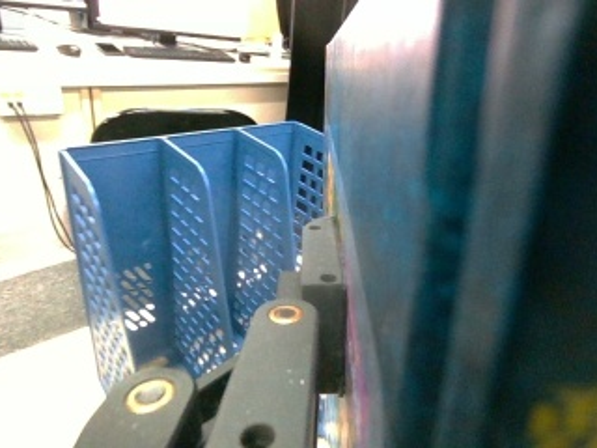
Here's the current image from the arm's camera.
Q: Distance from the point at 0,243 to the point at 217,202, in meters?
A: 1.611 meters
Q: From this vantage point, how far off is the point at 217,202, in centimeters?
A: 45.6 centimeters
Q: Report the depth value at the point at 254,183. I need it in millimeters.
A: 430 millimeters
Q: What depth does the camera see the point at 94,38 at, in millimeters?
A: 1773 millimeters
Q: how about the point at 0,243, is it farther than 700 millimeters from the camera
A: yep
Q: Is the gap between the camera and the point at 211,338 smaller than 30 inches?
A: yep
